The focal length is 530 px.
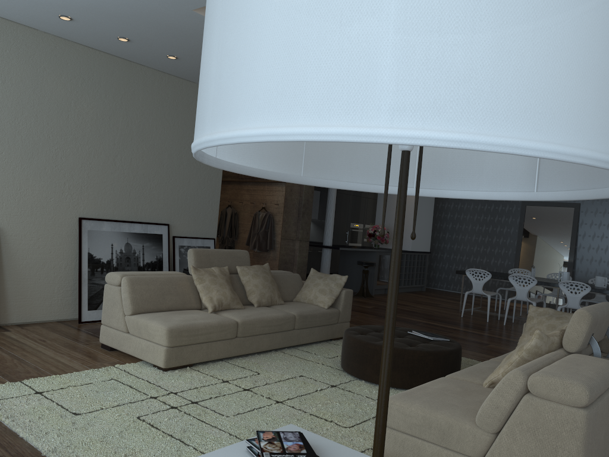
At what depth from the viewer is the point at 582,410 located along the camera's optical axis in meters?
2.28

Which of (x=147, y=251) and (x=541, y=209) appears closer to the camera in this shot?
(x=147, y=251)

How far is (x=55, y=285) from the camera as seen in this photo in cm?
566

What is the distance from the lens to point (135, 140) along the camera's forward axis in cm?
627

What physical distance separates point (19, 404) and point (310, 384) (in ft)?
6.66

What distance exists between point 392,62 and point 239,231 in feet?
30.6

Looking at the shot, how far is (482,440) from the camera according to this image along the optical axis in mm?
2523

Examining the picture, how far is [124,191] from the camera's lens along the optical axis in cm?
620

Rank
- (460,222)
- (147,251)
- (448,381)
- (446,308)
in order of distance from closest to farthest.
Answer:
(448,381), (147,251), (446,308), (460,222)

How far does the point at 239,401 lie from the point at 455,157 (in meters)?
2.91

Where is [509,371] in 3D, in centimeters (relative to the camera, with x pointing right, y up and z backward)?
(121, -84, -312)

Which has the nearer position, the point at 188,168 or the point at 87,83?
the point at 87,83

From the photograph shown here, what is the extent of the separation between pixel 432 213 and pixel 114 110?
27.0ft

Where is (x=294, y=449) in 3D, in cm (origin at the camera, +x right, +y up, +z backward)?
(-4, -99, -237)

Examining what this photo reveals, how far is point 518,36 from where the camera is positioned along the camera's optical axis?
1.76 ft

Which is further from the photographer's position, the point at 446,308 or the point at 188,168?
the point at 446,308

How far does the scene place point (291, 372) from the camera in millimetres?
4471

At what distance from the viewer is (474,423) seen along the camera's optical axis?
2.58m

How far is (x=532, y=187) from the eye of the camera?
1066 millimetres

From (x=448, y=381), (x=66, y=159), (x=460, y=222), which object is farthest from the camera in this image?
(x=460, y=222)

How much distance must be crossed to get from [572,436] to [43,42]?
5.66 meters

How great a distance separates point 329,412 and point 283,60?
3.34 m

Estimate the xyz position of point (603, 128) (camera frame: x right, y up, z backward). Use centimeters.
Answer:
(33, 11, -57)
